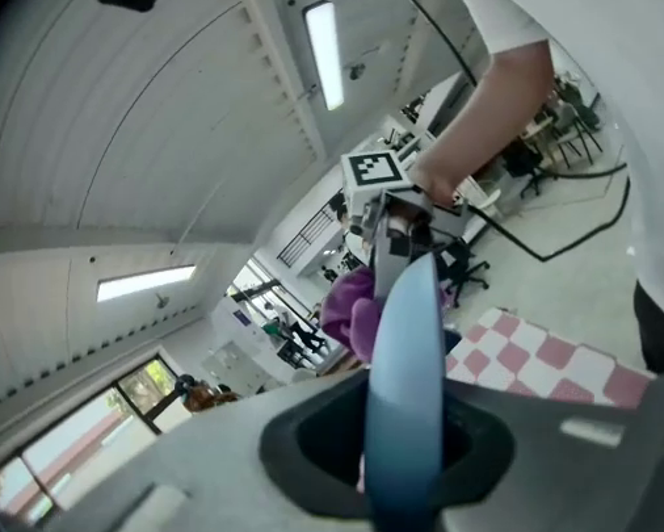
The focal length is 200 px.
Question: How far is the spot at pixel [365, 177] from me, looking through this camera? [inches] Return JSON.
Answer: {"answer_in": 8.1}

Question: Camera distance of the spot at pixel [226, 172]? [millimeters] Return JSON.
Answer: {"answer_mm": 2158}

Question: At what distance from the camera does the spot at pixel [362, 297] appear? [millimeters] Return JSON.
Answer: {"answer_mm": 196}

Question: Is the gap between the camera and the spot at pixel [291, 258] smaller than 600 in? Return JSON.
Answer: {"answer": true}

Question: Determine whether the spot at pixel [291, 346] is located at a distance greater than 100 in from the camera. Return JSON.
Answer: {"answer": true}

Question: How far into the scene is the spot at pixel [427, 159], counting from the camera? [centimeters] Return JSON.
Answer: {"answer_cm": 22.1}

